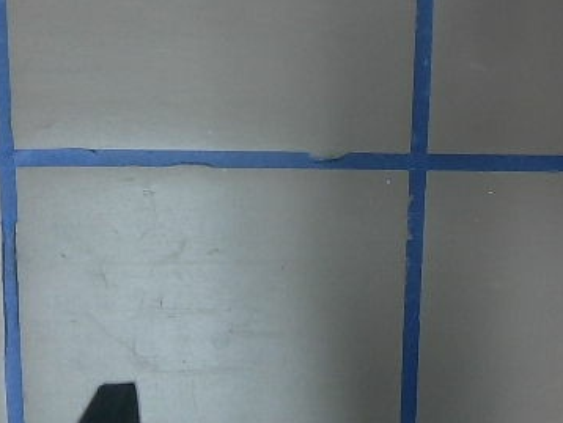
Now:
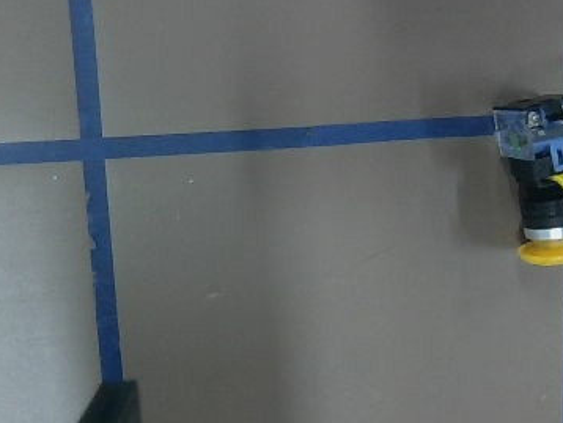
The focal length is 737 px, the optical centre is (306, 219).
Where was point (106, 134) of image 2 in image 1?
[430, 151]
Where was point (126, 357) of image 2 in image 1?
[423, 329]
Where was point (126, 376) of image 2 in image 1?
[421, 344]
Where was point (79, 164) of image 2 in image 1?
[406, 172]
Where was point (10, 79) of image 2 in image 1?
[364, 105]
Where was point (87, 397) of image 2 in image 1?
[389, 357]
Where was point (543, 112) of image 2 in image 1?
out of view
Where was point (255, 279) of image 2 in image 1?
[532, 275]
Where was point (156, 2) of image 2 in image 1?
[481, 51]
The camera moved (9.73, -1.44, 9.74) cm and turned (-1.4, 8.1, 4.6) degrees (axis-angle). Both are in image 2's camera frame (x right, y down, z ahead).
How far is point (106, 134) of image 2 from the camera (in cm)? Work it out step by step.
Same point in image 1: (430, 151)
Lens distortion: small
Corrected for the turn = (430, 151) rotated by (1.4, -8.1, -4.6) degrees = (318, 128)
Parallax in x = 318 - 106 = 212 px
Pixels from centre = 318 - 306 = 12 px
Depth = (focal length × move right - pixels from centre × move ahead) / parallax = (737 × 9.73 - 12 × 9.74) / 212 = (7171.01 - 116.88) / 212 = 7054.13 / 212 = 33.3 cm
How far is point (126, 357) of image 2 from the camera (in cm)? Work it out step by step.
Same point in image 1: (423, 329)
Lens distortion: small
Corrected for the turn = (423, 329) rotated by (1.4, -8.1, -4.6) degrees = (325, 304)
Parallax in x = 325 - 126 = 199 px
Pixels from centre = 325 - 306 = 19 px
Depth = (focal length × move right - pixels from centre × move ahead) / parallax = (737 × 9.73 - 19 × 9.74) / 199 = (7171.01 - 185.06) / 199 = 6985.95 / 199 = 35.1 cm
